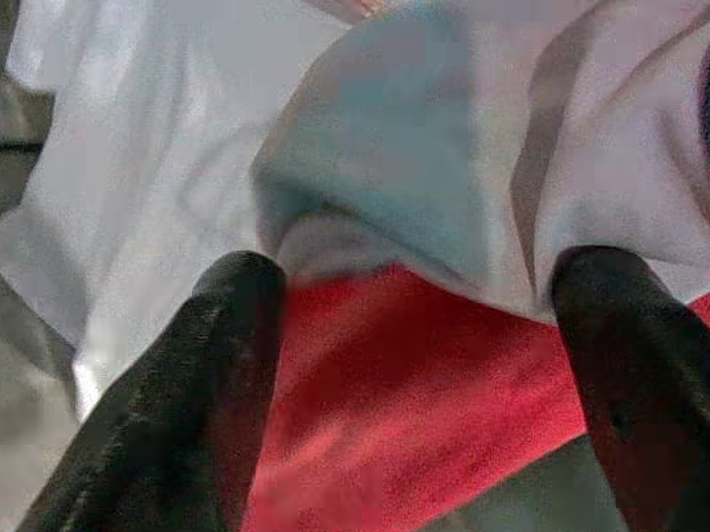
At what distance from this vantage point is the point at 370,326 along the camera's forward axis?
112mm

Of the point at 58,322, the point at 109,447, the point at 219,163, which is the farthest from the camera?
the point at 58,322

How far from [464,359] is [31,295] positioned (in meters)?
0.774

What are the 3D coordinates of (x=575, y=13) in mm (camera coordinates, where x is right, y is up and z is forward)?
(37, 43, 87)

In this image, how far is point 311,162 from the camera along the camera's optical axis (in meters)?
0.100

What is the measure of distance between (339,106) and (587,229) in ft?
0.160

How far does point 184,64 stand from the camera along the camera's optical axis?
0.417 meters

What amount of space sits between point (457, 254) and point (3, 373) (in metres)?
0.772

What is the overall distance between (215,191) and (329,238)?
367 millimetres

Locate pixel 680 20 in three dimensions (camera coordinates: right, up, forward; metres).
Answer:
(0.051, 0.039, 0.081)

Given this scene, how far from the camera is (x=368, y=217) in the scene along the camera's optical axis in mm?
96

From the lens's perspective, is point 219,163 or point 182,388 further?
point 219,163

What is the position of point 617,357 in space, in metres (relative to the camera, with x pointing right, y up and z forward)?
(0.037, -0.013, 0.074)

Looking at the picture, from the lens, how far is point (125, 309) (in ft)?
1.947

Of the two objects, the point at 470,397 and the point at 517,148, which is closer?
the point at 517,148

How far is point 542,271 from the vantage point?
9.1cm

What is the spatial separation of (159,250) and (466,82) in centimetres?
47.3

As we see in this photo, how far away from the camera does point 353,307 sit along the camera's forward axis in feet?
0.360

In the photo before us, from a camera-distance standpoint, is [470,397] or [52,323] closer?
[470,397]

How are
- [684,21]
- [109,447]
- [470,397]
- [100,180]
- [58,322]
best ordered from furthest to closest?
[58,322]
[100,180]
[470,397]
[684,21]
[109,447]

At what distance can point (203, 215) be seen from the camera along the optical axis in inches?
18.45

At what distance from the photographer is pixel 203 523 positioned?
6.4 cm

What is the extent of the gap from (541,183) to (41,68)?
0.587 metres
